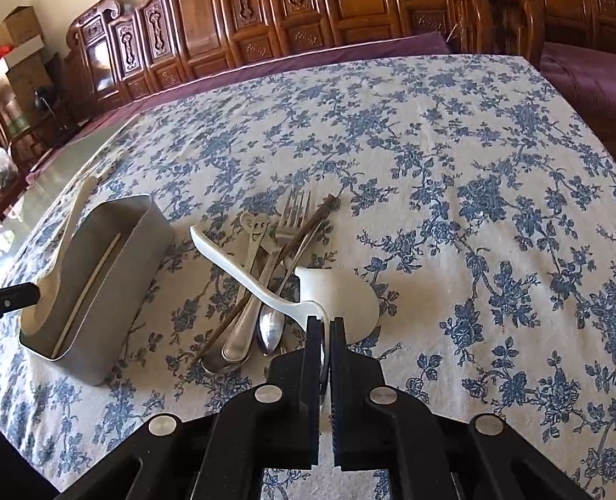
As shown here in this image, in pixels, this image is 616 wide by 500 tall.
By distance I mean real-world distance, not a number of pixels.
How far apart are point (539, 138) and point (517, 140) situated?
1.28 inches

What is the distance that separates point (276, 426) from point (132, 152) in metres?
0.683

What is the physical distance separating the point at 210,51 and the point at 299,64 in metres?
0.517

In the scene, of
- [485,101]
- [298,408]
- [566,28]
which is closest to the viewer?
[298,408]

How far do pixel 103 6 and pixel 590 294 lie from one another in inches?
83.01

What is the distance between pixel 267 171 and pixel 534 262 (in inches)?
12.30

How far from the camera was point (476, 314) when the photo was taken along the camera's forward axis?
8.51 inches

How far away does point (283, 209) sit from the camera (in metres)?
0.350

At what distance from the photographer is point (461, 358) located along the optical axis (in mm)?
199

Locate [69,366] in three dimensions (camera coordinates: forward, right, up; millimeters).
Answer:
(226, -207, -101)

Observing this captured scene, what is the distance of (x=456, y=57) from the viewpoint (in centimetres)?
54.9

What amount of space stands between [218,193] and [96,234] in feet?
0.564

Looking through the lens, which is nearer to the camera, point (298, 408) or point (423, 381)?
point (298, 408)

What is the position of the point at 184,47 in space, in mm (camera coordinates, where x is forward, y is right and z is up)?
(1283, -582, 928)

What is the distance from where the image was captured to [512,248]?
242 millimetres

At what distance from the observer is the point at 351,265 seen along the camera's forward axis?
27.7cm

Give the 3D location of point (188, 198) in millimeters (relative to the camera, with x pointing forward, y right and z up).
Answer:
(417, -156, 66)

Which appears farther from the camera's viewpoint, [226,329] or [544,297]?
[226,329]

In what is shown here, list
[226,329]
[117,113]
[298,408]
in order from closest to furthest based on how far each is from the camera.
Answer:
[298,408], [226,329], [117,113]

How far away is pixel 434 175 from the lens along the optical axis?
12.78 inches

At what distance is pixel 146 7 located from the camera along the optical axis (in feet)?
3.901

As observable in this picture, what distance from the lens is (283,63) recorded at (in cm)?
111.5

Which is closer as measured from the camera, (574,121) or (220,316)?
(220,316)
